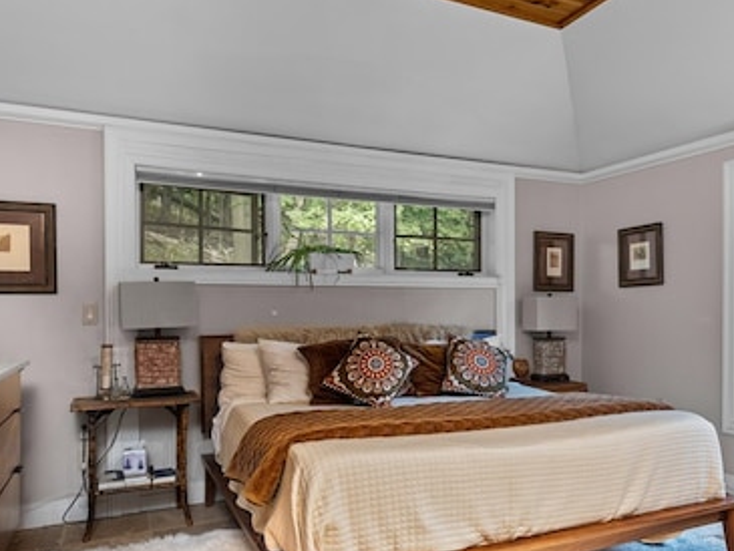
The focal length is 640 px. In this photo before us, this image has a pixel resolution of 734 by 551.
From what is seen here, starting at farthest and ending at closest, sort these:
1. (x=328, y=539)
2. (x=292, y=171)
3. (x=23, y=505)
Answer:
(x=292, y=171), (x=23, y=505), (x=328, y=539)

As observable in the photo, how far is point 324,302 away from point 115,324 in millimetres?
1258

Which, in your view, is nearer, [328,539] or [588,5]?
[328,539]

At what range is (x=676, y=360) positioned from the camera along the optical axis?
4.23 metres

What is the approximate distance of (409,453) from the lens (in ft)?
7.36

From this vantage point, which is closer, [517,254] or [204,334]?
[204,334]

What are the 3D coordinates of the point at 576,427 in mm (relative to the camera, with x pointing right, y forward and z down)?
(885, 2586, 641)

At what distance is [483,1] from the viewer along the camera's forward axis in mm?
3827

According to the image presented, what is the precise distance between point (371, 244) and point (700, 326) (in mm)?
2353

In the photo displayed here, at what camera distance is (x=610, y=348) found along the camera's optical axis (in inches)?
190

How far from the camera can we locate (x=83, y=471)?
3839mm

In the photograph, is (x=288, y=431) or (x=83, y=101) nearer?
(x=288, y=431)

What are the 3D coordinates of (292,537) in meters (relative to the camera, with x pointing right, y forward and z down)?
(-0.24, 2.14, 0.88)

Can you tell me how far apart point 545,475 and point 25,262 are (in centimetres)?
303

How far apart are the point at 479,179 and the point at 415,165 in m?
0.54

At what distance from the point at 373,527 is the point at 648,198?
11.3ft

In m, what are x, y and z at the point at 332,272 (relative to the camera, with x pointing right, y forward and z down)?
(-0.21, 4.40, -0.01)

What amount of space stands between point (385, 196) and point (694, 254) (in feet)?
7.13

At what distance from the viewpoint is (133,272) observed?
158 inches

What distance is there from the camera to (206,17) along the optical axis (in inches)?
143

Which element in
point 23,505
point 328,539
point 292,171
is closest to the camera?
point 328,539

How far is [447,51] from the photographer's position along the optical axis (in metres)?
4.06

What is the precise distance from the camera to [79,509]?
3820 mm
